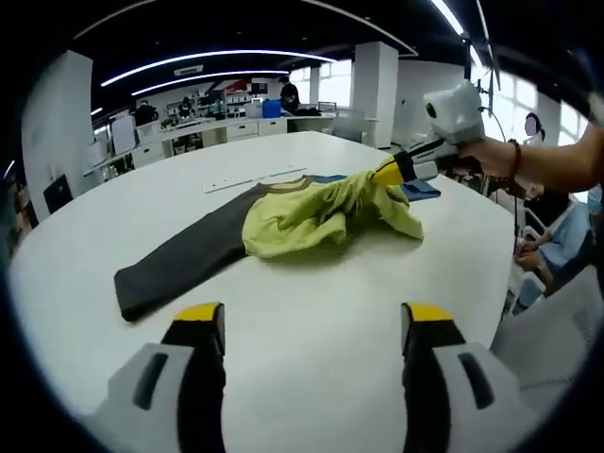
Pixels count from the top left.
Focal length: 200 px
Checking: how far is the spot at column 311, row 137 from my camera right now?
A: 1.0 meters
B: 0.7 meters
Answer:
A: 1.0 meters
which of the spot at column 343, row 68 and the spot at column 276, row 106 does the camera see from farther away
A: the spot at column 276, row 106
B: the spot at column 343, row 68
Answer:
B: the spot at column 343, row 68
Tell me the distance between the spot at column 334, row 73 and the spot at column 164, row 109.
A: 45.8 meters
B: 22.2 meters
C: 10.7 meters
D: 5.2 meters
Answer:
D: 5.2 meters
